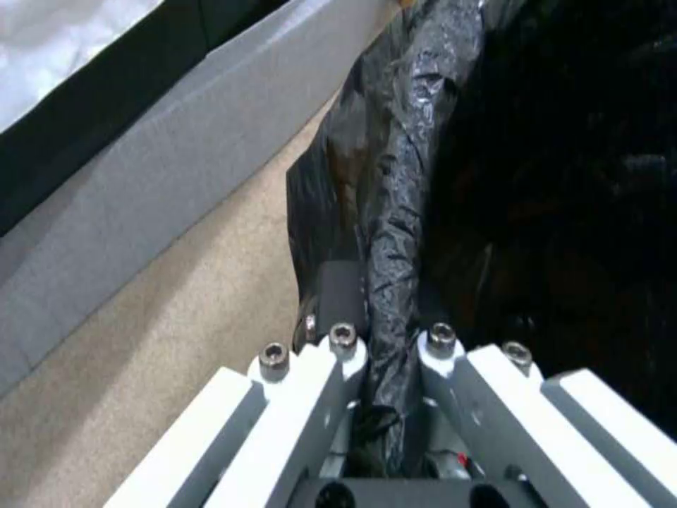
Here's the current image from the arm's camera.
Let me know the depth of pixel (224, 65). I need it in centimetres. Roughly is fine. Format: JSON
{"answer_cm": 52}
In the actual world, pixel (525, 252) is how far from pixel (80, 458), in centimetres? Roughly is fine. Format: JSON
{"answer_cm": 52}
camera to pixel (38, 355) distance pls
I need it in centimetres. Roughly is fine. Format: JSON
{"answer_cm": 47}
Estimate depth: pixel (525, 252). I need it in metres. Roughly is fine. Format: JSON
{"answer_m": 0.21}
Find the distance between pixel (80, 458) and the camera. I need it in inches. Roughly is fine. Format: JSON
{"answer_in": 17}
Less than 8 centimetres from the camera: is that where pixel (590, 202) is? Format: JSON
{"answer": false}
